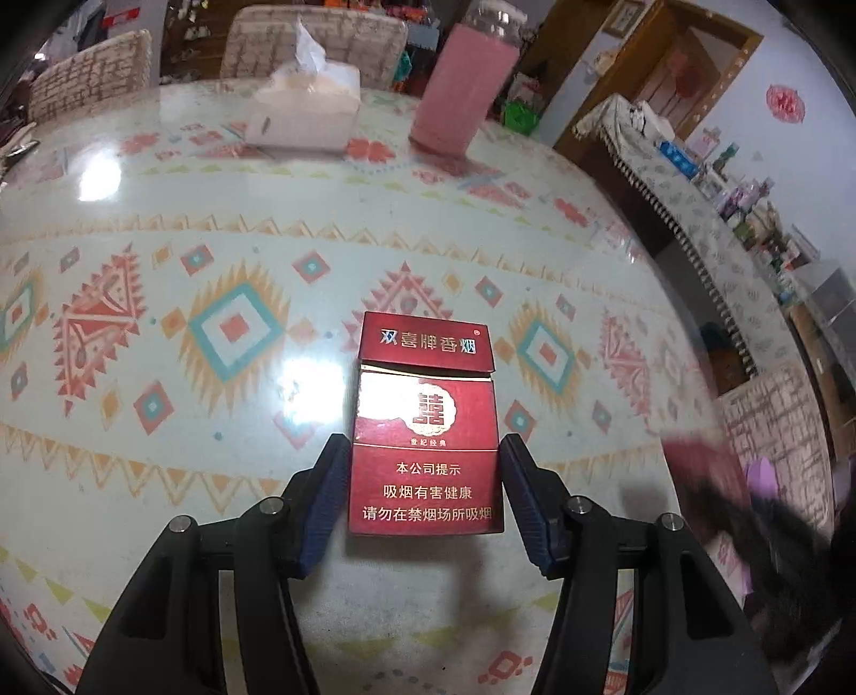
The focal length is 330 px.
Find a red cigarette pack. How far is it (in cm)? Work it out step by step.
Position in the image: (426, 438)
Opposite edges: (355, 423), (496, 423)
Apparent span = 496 − 355 = 141 px
Real span ≈ 5.3 cm
Distance from the camera = focal length × real span / apparent span = 330 × 5.3 / 141 = 12.4 cm
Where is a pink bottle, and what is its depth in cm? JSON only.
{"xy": [453, 105], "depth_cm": 25.3}
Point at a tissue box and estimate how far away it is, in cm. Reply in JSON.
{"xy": [301, 112], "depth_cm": 19.8}
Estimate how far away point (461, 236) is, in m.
0.237
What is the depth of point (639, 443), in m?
0.200
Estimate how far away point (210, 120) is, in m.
0.224
